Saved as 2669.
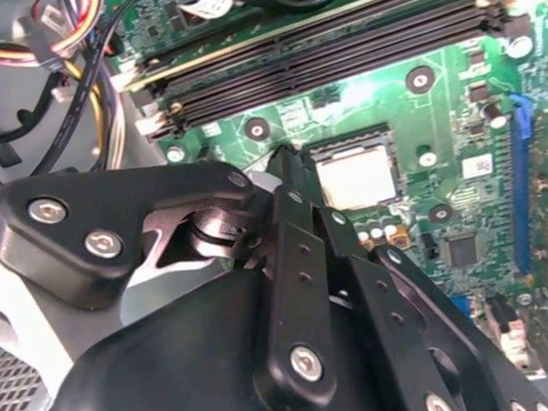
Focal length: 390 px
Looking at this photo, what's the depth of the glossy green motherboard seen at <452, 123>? approx. 17.8 centimetres
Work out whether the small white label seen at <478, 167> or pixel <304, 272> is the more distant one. the small white label seen at <478, 167>
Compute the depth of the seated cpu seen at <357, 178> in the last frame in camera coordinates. approx. 19.0 centimetres
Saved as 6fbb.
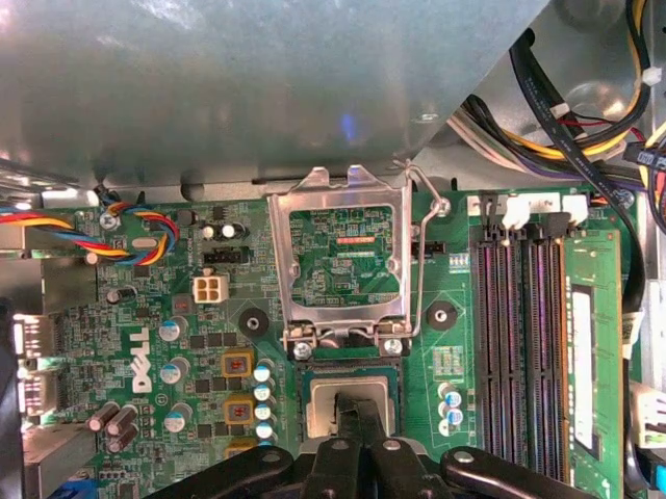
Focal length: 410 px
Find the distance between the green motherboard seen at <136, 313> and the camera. approx. 16.2 centimetres
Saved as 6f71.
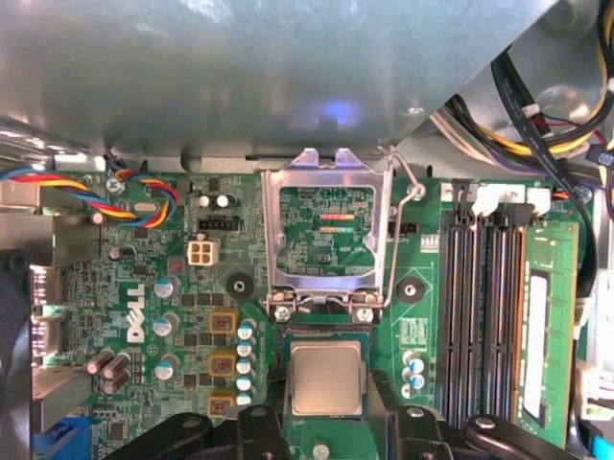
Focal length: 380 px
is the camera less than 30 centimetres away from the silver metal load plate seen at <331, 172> yes
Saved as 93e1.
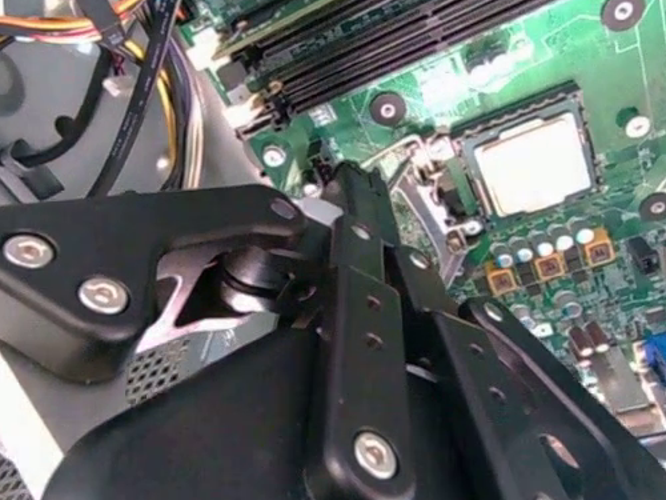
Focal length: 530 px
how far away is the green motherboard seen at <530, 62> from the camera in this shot approx. 16.4 centimetres
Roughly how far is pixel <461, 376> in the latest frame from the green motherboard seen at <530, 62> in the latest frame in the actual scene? approx. 11.8 centimetres
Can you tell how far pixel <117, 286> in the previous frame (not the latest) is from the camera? approx. 16.7 centimetres
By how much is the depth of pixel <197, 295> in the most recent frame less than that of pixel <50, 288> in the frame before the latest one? 5.2 centimetres
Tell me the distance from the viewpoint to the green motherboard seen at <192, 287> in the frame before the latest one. approx. 16.7 centimetres
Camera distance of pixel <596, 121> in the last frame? approx. 17.5 centimetres
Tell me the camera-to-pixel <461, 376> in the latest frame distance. approx. 8.7 centimetres
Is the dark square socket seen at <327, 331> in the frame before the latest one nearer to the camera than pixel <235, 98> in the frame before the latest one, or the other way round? pixel <235, 98> in the frame before the latest one
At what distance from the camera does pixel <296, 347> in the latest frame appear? approx. 8.4 centimetres
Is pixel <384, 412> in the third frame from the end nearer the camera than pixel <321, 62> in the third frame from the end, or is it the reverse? pixel <321, 62> in the third frame from the end
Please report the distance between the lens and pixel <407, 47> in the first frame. approx. 15.4 centimetres
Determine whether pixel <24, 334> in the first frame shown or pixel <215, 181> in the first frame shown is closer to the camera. pixel <24, 334> in the first frame shown
